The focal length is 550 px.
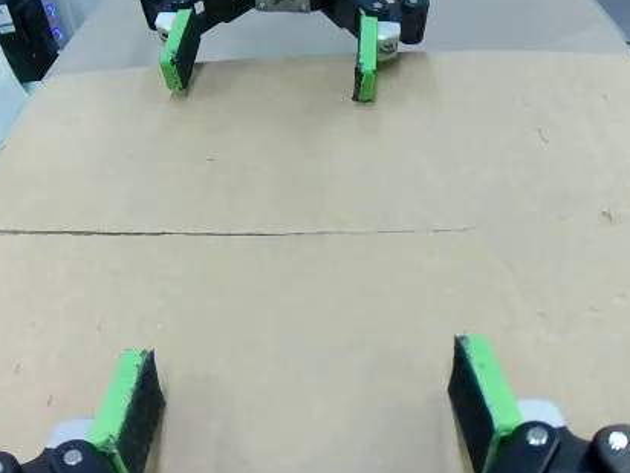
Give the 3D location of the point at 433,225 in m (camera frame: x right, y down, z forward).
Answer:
(0.042, -0.003, 0.192)

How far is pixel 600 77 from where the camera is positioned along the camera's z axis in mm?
263

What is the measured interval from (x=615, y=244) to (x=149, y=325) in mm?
163

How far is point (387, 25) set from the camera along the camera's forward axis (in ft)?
0.833

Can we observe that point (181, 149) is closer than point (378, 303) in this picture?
No

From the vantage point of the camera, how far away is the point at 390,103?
254 mm

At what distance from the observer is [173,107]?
260 mm

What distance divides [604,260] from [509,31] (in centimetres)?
38.7

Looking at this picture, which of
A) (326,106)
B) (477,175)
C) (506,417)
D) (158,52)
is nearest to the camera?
(506,417)

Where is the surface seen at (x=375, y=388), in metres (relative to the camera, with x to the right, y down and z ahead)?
(0.017, 0.042, 0.151)

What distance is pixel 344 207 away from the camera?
213mm

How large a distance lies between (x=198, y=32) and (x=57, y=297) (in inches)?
6.31

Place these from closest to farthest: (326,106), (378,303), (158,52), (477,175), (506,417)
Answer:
(506,417)
(378,303)
(477,175)
(326,106)
(158,52)

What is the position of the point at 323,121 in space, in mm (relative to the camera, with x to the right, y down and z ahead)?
(4, -52, 246)

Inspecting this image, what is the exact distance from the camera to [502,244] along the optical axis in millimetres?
184

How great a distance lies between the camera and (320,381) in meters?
0.153

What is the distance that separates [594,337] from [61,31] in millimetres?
2183

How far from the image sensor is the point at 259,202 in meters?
0.217

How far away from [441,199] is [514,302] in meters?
0.059

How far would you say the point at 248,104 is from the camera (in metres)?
0.258

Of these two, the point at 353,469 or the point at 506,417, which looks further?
the point at 353,469

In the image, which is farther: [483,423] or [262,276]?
[262,276]

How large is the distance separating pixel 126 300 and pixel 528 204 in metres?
0.150
